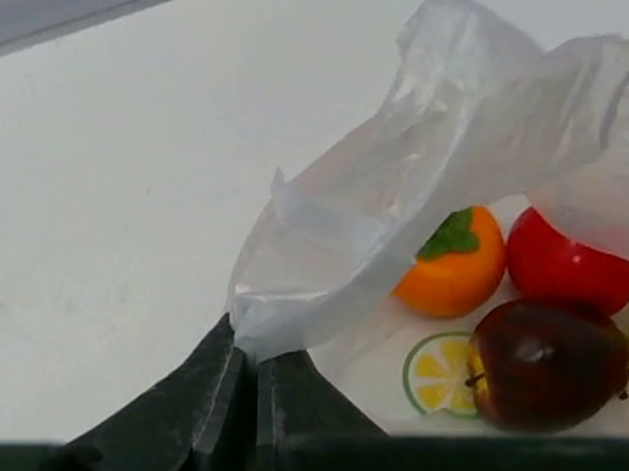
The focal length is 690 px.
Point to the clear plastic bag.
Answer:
(466, 100)

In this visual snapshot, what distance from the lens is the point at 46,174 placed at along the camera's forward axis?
20.73 inches

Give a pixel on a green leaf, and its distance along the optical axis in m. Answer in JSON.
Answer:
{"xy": [456, 235], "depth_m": 0.413}

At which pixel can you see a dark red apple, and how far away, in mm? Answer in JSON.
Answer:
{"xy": [549, 363], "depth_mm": 347}

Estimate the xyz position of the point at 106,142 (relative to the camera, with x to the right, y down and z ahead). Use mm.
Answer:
(-170, -77, 548)

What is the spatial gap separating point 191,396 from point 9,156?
51.0cm

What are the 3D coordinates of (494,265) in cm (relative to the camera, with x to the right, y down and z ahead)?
(11.0, 1.8, 41.2)

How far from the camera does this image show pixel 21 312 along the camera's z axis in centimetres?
44.9

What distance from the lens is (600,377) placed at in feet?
1.155

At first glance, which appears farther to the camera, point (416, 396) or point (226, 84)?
point (226, 84)

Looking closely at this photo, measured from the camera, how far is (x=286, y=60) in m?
0.605

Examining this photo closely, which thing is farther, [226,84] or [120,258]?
[226,84]

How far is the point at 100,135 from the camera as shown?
552 mm

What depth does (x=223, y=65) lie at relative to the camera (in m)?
0.604

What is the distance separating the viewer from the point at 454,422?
397 millimetres

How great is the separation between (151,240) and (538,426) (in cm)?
28.4

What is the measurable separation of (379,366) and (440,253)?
80 millimetres

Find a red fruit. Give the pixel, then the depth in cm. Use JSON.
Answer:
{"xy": [572, 267], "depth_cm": 39.0}

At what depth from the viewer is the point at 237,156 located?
534 mm

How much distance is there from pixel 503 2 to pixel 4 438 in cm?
56.2

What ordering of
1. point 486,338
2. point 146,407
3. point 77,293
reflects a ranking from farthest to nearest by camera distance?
point 77,293
point 486,338
point 146,407
